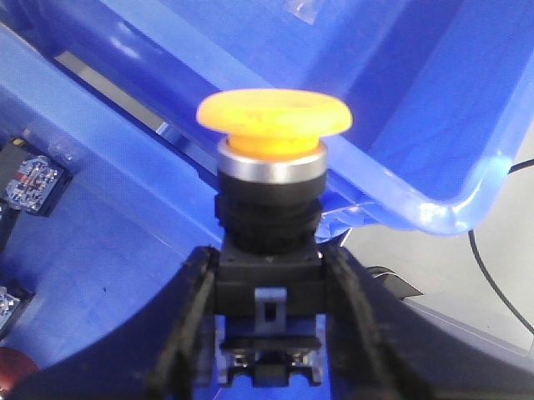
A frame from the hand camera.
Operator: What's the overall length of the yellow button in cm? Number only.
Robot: 3.8
